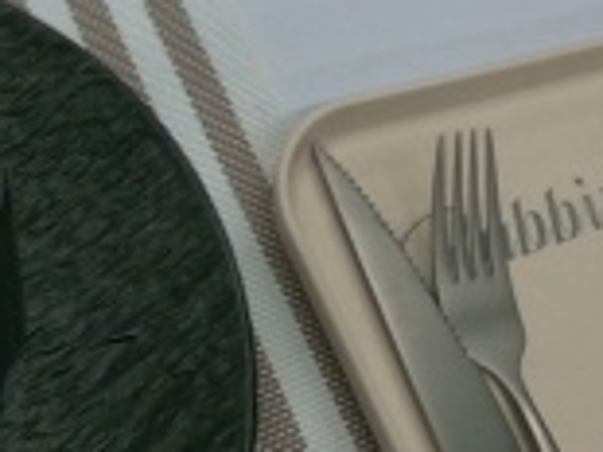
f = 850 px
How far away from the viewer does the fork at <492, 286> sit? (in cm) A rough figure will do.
Roughly 24 centimeters.
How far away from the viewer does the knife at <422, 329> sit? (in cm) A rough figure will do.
Roughly 22 centimeters.
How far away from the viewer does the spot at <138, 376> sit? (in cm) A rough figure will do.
Roughly 18 centimeters.
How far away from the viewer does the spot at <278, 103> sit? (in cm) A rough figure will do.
Roughly 25 centimeters.
